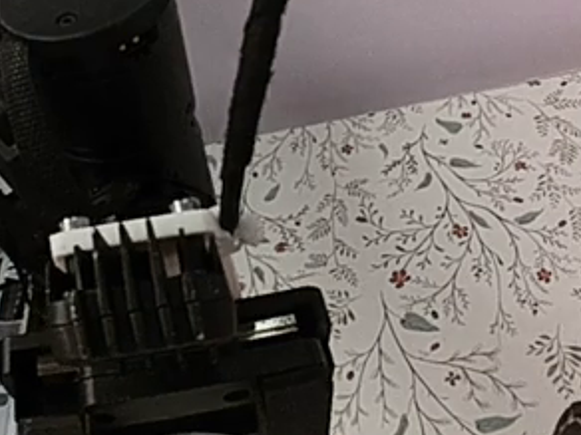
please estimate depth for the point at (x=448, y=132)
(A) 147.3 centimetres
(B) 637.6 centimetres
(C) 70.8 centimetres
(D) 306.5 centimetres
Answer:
C
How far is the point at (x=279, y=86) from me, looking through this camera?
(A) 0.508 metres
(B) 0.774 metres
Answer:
B
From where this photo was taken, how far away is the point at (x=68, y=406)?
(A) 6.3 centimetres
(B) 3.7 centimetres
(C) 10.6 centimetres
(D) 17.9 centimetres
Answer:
D
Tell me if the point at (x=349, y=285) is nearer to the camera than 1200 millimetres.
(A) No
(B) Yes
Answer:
B
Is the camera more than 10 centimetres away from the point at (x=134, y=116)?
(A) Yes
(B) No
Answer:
A
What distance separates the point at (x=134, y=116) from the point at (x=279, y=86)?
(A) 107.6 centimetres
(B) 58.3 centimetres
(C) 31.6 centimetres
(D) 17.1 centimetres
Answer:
B
